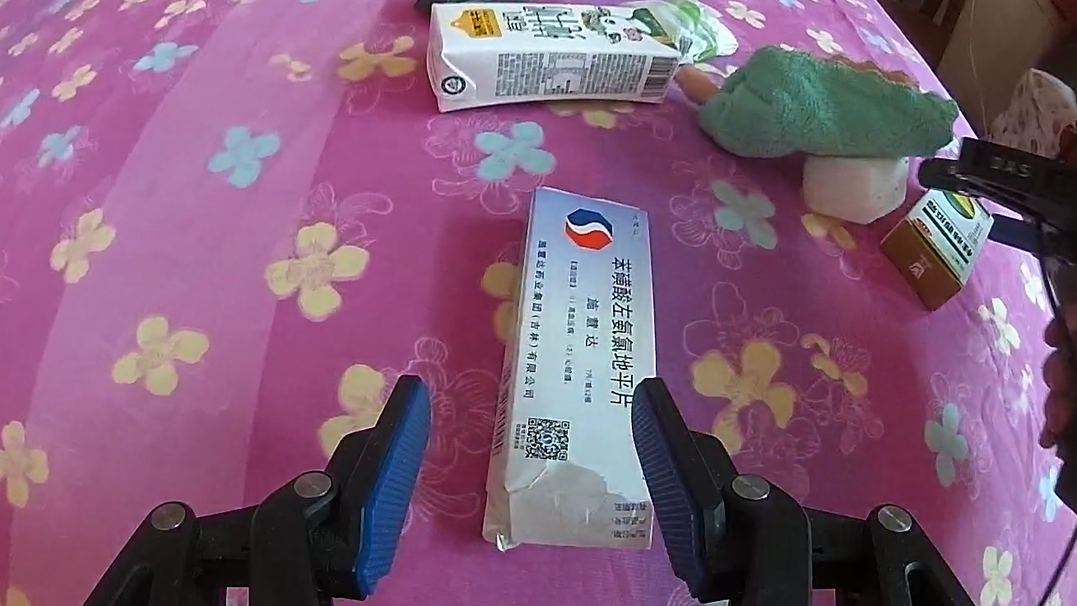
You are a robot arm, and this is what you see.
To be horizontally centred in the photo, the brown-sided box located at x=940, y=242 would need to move left.
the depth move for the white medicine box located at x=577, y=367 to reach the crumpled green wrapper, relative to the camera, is farther
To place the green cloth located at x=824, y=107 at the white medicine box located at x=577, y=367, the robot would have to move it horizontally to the left in the image.
